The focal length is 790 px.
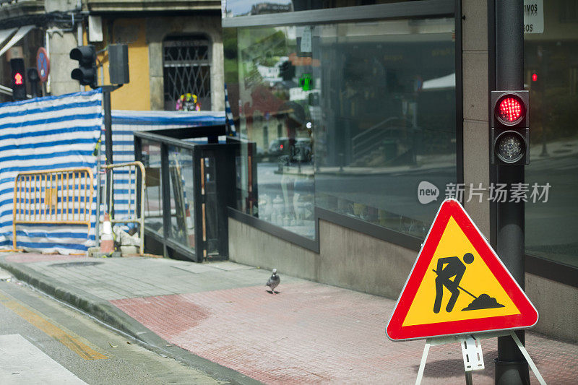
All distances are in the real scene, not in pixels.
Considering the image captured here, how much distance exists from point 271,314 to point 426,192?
6.71 ft

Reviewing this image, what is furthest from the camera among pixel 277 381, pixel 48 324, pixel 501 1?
pixel 48 324

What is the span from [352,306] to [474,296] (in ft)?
12.3

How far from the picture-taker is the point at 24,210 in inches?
565

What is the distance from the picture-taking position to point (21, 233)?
14.4 meters

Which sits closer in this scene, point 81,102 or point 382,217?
point 382,217

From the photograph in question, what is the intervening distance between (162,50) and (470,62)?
16500 mm

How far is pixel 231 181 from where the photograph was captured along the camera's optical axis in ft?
39.2

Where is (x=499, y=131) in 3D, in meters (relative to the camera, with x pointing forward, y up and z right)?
(4.82, 0.37, 1.28)

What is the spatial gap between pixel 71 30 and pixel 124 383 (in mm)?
17756

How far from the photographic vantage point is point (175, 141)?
12.3m

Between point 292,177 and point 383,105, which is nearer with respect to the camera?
point 383,105

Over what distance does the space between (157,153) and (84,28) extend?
34.6 feet

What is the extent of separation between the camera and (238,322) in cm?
799

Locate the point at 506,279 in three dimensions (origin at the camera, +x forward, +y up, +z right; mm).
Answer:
(4730, -520, 1297)

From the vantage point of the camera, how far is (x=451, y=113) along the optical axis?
773 cm

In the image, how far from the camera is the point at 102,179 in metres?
13.2

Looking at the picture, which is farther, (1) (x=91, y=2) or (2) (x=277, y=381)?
(1) (x=91, y=2)

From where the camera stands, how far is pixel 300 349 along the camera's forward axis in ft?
22.6

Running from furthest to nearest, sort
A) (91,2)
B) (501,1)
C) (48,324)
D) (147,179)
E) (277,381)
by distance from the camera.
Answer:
(91,2) > (147,179) > (48,324) > (277,381) > (501,1)

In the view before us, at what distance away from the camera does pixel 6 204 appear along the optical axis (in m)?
14.7

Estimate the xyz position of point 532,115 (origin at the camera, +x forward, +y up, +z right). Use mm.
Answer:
(6953, 676, 2127)

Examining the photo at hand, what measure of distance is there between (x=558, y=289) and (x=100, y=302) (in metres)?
4.92
